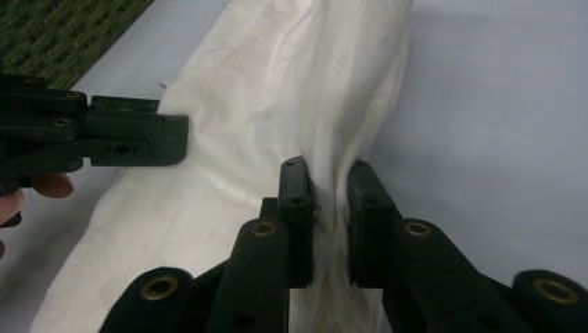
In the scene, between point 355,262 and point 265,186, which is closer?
point 355,262

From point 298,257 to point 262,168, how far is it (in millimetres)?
42

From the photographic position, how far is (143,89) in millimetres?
244

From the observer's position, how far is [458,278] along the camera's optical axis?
55 millimetres

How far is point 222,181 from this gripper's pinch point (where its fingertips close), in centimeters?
3.8

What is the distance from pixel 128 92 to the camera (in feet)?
0.818

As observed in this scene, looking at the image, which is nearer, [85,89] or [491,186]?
[491,186]

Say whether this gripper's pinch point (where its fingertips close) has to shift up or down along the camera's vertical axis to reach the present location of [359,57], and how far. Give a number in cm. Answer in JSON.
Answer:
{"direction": "up", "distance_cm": 3.7}

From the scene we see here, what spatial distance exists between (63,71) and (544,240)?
1.177 ft

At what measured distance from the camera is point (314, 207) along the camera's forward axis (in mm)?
84

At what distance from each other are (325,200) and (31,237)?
8.46 inches

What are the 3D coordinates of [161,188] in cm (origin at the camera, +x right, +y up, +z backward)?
(-5.6, -0.9, -12.8)

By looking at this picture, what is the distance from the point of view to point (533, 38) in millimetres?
164

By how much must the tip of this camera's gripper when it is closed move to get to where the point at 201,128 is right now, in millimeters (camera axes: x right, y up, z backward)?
(-49, 23, -18)

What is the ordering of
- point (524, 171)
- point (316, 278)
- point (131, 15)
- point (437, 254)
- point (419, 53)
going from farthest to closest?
point (131, 15), point (419, 53), point (524, 171), point (316, 278), point (437, 254)

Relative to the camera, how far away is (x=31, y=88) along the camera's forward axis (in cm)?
13.2

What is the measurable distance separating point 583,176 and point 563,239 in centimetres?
2.9

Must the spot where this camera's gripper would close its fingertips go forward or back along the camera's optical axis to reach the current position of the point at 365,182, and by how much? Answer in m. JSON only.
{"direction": "back", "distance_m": 0.027}

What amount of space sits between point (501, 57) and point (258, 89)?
5.26 inches

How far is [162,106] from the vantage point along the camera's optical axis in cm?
13.7

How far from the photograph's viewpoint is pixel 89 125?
0.105 meters

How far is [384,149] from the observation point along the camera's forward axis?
6.12 inches

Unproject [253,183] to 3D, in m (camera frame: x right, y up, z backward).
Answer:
(-0.015, -0.007, -0.111)

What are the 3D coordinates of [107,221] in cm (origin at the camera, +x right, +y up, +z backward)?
(-8.0, -2.4, -12.8)

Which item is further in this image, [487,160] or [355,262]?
[487,160]

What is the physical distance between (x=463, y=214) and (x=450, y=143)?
3.7cm

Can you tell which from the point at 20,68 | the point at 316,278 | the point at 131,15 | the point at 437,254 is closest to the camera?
the point at 437,254
